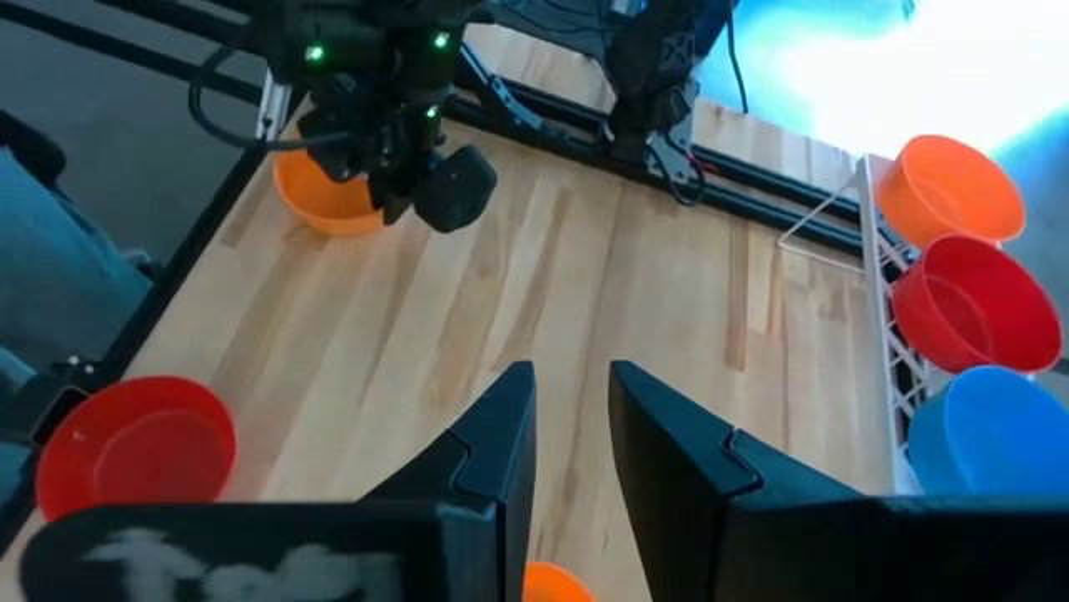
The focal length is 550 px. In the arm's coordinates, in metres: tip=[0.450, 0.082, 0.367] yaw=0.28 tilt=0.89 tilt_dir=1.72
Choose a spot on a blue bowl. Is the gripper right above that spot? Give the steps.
Blue bowl: at (989, 428)
Spot straight below the gripper: (469, 555)
Error right in the picture: about 0.374 m
Error up in the picture: about 0.077 m
Picture right, in the arm's axes = (cos(yaw), sin(yaw)) = (cos(0.28), sin(0.28)) = (0.961, 0.276)
Picture up, in the arm's axes = (-sin(yaw), cos(yaw)) = (-0.276, 0.961)
Move = error right * picture right + error up * picture up = 0.374 * (0.961, 0.276) + 0.077 * (-0.276, 0.961) = (0.338, 0.177) m
New position = tip + move = (0.450, 0.082) + (0.338, 0.177) = (0.788, 0.259) m
Distance to move = sqrt(0.338^2 + 0.177^2) = 0.382 m
Lined up (within 0.02 m)? 0.382 >= 0.02, so no
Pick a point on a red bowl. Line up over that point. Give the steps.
Red bowl: at (139, 450)
Spot straight below the gripper: (469, 555)
Error right in the picture: about -0.257 m
Error up in the picture: about 0.067 m
Picture right, in the arm's axes = (cos(yaw), sin(yaw)) = (cos(0.28), sin(0.28)) = (0.961, 0.276)
Picture up, in the arm's axes = (-sin(yaw), cos(yaw)) = (-0.276, 0.961)
Move = error right * picture right + error up * picture up = -0.257 * (0.961, 0.276) + 0.067 * (-0.276, 0.961) = (-0.265, -0.007) m
New position = tip + move = (0.450, 0.082) + (-0.265, -0.007) = (0.185, 0.075) m
Distance to move = sqrt((-0.265)^2 + (-0.007)^2) = 0.265 m
Already lined up (within 0.02 m)? 0.265 >= 0.02, so no
